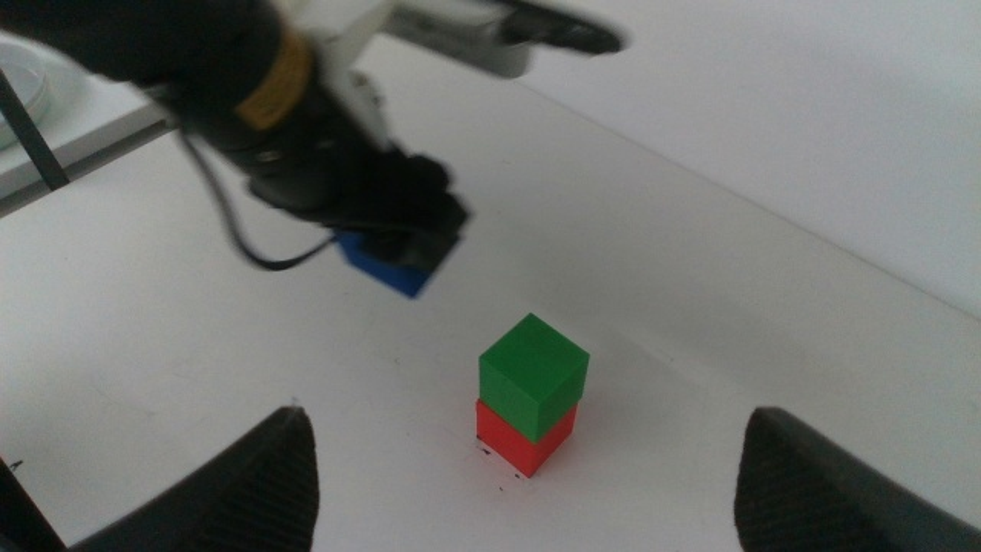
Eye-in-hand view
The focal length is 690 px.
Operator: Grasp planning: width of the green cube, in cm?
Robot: 6.6 centimetres
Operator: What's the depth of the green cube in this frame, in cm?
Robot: 42.1 centimetres
